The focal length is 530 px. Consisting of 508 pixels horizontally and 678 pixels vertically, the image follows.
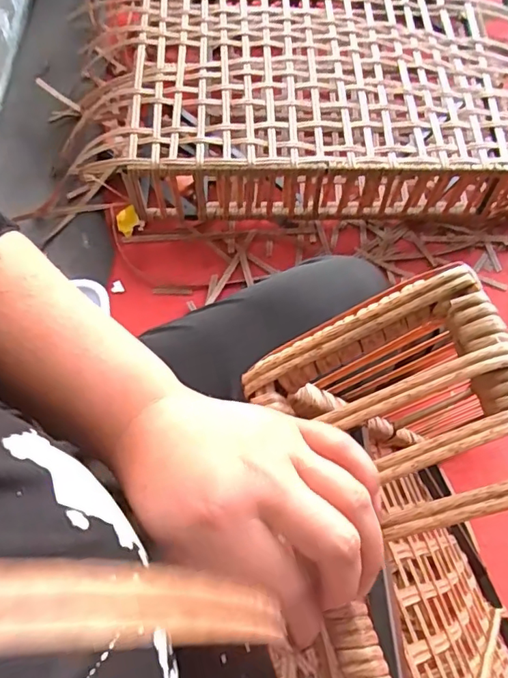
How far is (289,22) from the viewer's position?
96.8 centimetres

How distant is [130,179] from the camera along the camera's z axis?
0.867 metres

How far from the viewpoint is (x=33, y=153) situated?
46.81 inches

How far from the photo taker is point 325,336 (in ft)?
0.907

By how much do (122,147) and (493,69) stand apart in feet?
2.224

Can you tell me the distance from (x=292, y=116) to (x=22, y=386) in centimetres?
75.9

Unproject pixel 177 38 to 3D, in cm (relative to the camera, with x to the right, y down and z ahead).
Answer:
(-13.6, -53.9, 96.0)

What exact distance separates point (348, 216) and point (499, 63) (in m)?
0.400

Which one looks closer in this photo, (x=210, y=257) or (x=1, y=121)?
(x=210, y=257)

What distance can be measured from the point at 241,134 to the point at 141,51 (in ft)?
0.759

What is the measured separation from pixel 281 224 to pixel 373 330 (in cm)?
74.5

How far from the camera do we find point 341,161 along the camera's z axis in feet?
2.744

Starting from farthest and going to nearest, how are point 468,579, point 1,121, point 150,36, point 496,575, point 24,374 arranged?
point 1,121, point 150,36, point 496,575, point 468,579, point 24,374

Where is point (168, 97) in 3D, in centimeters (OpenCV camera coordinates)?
(-14.0, -40.1, 89.0)

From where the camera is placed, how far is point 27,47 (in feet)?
3.820

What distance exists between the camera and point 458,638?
46.9cm

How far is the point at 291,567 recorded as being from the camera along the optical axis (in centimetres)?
21.0

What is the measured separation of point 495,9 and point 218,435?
1136mm

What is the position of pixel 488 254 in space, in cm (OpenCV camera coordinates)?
(43.6, -15.7, 95.9)

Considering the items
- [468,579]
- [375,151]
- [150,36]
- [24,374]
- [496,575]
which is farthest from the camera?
[150,36]

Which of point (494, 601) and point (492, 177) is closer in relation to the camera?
point (494, 601)

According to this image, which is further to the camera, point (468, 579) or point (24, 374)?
point (468, 579)

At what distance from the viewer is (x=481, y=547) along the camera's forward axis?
0.785m
